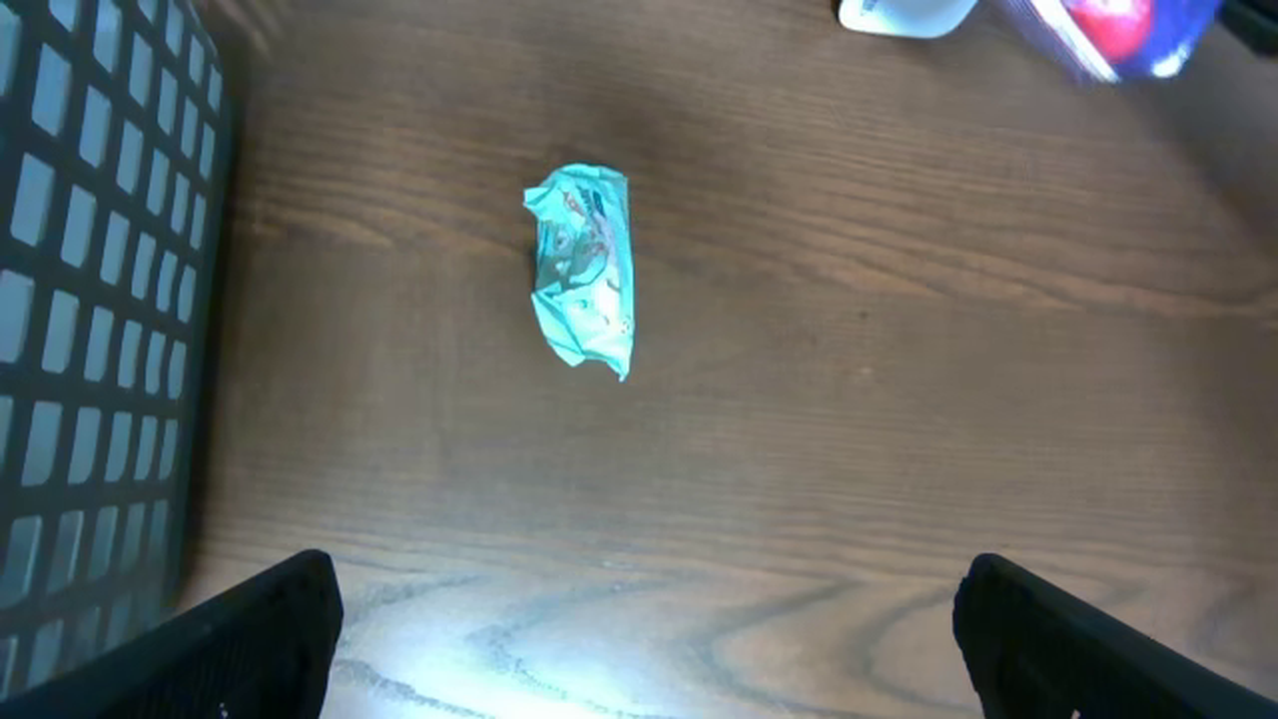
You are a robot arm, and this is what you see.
A gripper closing on the green plastic packet needs an opening of about 2.1 inches.
As far as I can tell, the green plastic packet is 13.8 inches from the camera.
The estimate for the length of the green plastic packet is 4.2 inches.
